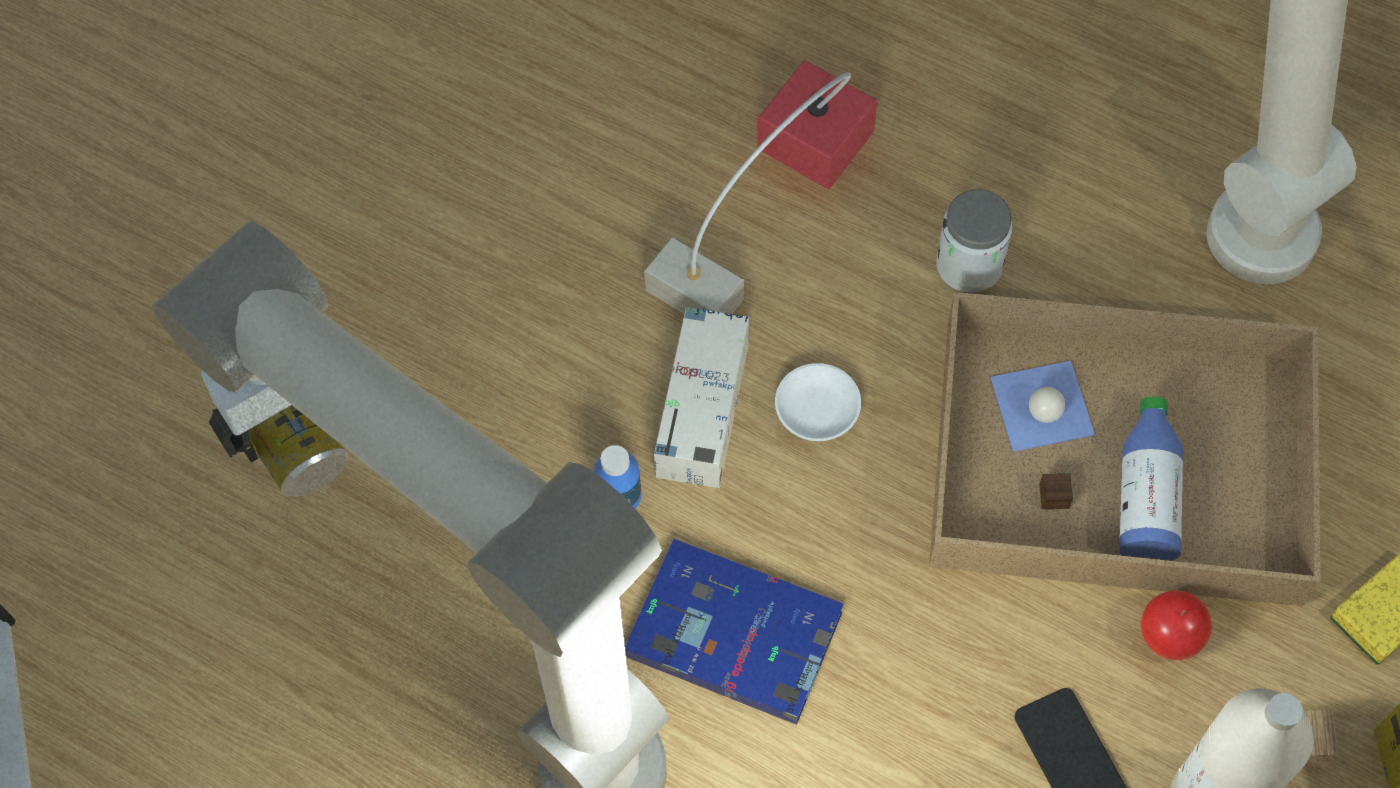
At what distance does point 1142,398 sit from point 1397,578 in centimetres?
33.4

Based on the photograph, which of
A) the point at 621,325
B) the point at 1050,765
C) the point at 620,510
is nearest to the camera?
the point at 620,510

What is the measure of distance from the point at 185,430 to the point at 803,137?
2.563 feet

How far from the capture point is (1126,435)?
89.42 inches

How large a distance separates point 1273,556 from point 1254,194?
1.299 ft

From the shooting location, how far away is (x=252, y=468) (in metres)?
2.278

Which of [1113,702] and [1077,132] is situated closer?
[1113,702]

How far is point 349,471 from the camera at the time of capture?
227.4cm

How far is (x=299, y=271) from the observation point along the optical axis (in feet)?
5.613

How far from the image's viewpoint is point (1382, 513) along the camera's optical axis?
2.228 metres

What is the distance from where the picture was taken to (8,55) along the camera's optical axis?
252.6 centimetres

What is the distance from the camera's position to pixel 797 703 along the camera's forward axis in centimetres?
212.0

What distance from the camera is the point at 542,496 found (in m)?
1.528

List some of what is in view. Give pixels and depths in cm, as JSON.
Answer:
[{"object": "block", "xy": [1056, 491], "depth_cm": 221.1}, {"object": "book", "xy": [734, 631], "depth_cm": 215.5}]

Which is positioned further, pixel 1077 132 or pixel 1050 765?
pixel 1077 132

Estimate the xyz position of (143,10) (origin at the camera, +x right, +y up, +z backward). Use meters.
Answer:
(-0.696, 0.480, -2.552)

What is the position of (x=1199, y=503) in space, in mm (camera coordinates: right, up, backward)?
(547, -120, -2234)

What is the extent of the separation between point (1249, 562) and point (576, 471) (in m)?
0.971
